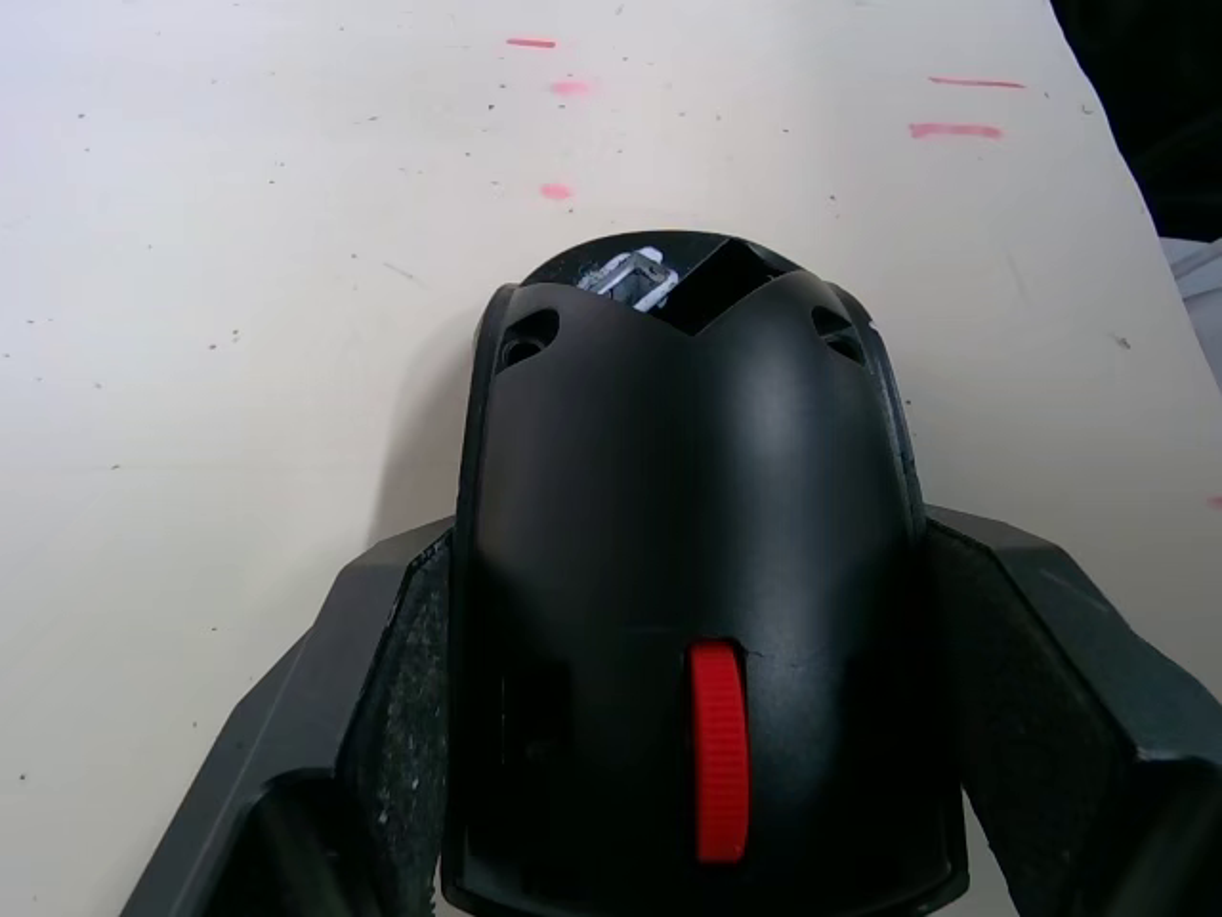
What length does the red wheel have (mm)?
20 mm.
